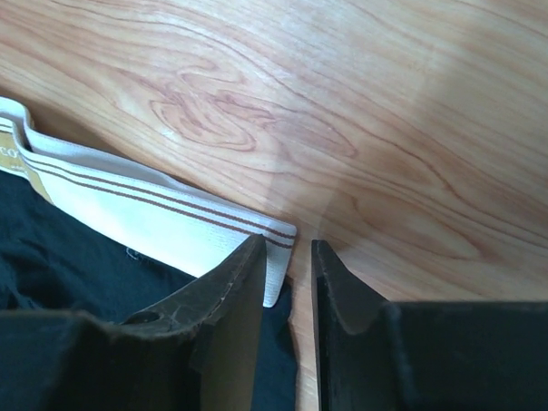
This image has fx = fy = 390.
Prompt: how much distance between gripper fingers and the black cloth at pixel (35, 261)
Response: Distance is 18.1cm.

